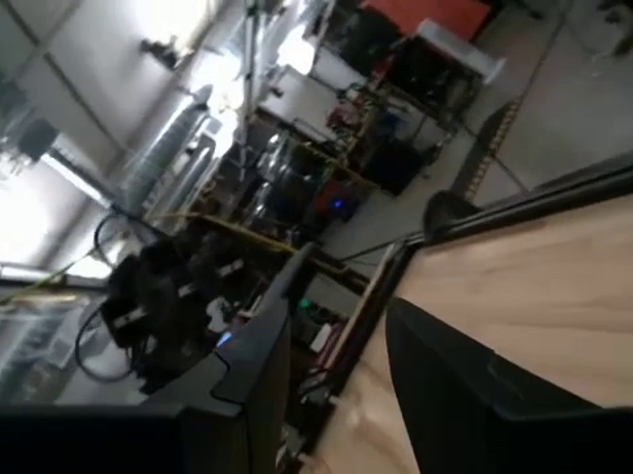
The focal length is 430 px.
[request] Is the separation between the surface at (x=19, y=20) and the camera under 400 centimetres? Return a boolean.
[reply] True
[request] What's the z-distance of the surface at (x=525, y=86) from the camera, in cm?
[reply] 331.9 centimetres.
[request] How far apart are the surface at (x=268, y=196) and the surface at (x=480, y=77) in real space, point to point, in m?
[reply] 2.589 metres.
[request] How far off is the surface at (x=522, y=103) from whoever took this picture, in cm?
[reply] 318.6 centimetres.
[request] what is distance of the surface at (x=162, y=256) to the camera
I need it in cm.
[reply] 55.2 centimetres.
